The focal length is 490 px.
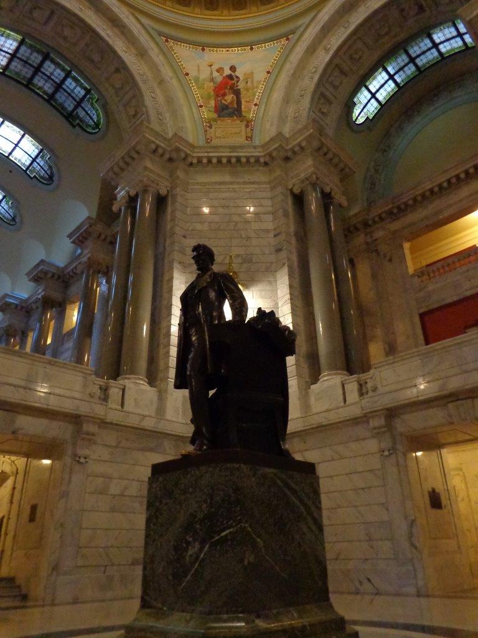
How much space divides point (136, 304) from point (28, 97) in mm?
11535

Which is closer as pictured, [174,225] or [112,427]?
[112,427]

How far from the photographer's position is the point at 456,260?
13984 mm

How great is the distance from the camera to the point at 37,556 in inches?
315

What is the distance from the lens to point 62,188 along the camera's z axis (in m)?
19.8

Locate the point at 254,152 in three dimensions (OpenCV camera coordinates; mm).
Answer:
(426, -4473, 13156)

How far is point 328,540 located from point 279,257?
253 inches

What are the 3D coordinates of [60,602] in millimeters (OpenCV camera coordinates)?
(-2720, 4301, 7445)

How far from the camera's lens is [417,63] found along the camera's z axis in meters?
15.8

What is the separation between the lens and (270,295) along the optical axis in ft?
38.6

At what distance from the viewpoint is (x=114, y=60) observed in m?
13.9

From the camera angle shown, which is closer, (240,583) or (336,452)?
(240,583)

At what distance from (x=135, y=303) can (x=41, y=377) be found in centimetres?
339

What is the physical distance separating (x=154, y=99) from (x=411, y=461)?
37.5ft

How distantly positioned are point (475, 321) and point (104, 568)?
1064 centimetres

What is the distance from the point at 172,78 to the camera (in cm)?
1448

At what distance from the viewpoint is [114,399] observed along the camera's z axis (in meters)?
9.63

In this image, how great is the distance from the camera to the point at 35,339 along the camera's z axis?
68.7ft

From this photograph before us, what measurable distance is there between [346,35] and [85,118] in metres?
9.19

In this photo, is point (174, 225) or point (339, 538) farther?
point (174, 225)

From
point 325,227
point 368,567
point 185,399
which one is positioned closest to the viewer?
point 368,567

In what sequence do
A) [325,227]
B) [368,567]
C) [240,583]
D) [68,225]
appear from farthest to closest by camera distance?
1. [68,225]
2. [325,227]
3. [368,567]
4. [240,583]

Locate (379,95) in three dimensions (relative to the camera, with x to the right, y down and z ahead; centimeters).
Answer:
(470, -748, 1641)
